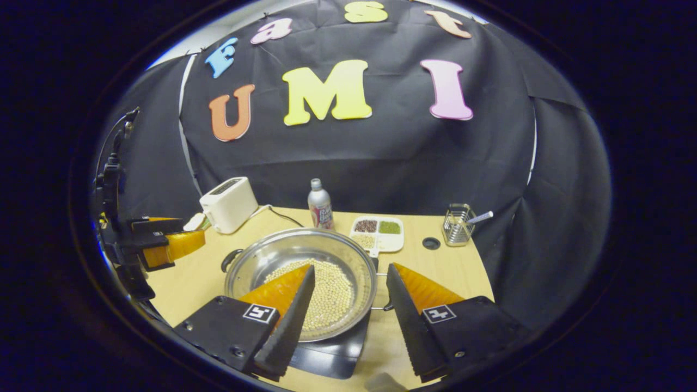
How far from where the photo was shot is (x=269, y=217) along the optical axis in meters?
0.655

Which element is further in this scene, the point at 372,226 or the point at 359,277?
the point at 372,226

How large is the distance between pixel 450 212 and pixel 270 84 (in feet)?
2.834

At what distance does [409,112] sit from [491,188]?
1.576 feet

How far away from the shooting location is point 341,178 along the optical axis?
0.710 meters

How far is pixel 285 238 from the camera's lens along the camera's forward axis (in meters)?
0.351

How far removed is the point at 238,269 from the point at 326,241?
19.8 cm

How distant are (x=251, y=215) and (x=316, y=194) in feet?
1.300

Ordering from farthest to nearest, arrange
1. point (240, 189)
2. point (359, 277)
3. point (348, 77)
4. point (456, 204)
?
point (240, 189), point (348, 77), point (456, 204), point (359, 277)

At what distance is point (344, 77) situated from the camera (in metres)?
0.511

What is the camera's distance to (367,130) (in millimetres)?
595

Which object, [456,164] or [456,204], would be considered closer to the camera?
[456,204]

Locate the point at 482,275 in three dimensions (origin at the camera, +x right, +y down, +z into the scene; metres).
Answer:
(0.321, 0.209, 0.301)

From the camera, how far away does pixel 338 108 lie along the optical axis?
0.577 m

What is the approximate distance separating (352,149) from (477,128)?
1.648 ft

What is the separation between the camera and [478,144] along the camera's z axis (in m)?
0.498

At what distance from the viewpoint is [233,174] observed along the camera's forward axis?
31.01 inches

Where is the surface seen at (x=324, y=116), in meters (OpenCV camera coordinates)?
(-0.098, -0.361, 0.602)

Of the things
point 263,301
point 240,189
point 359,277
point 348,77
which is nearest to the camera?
point 263,301

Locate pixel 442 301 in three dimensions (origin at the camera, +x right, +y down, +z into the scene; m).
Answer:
(0.054, 0.067, 0.077)

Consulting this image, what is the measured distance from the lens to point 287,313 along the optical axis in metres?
0.073

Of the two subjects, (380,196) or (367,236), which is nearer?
(367,236)

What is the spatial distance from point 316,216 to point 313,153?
33.0 cm
